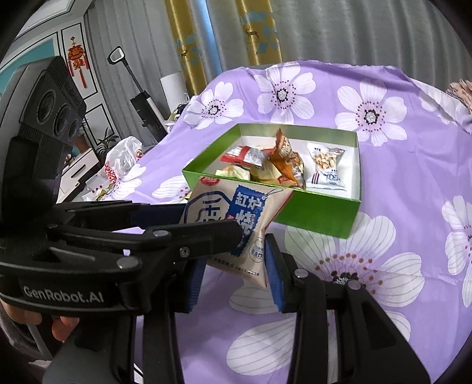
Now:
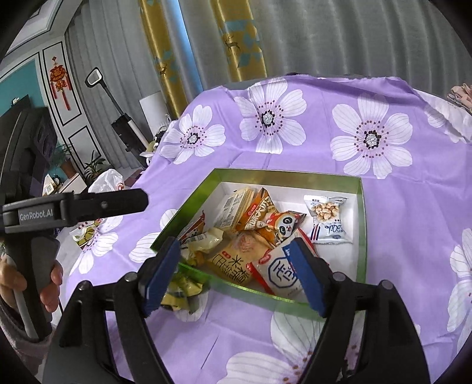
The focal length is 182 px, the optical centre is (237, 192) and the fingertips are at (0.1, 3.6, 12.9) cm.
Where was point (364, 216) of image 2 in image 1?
[359, 164]
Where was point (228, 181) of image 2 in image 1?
[248, 135]
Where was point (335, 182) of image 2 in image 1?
[334, 135]
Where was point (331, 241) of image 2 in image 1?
[328, 187]
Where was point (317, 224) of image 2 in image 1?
[317, 171]
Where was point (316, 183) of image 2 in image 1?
[319, 136]
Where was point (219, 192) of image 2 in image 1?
[238, 144]
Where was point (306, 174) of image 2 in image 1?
[311, 128]
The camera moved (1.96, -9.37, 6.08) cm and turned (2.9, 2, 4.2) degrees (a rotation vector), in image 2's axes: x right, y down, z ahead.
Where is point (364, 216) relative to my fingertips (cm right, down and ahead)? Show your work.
Same point in image 1: (359, 164)
Lens distortion: too large to triangulate
Estimated depth ≈ 18.0 cm
Right of the camera ≈ 15.5 cm
Down from the camera ≈ 2.9 cm
Offset = (right, down, depth) − fingertips = (15.5, 2.9, 18.0) − (0.1, 3.6, 12.9) = (15.4, -0.7, 5.1) cm
Is that point where the fingertips would close? no
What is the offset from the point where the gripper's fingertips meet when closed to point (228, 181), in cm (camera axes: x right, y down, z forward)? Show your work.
Same point in image 1: (248, 135)
Lens distortion: too large to triangulate
Estimated depth ≈ 36.3 cm
Right of the camera = (x − centre x) × depth / focal length = (228 − 237) × 36.3 / 182 = -1.8 cm
Down from the camera = (y − centre y) × depth / focal length = (181 − 192) × 36.3 / 182 = -2.2 cm
Offset = (right, down, depth) − fingertips = (-1.8, -2.2, 36.3) − (0.1, 3.6, 12.9) = (-1.9, -5.8, 23.4) cm
Is that point where the fingertips would close? no
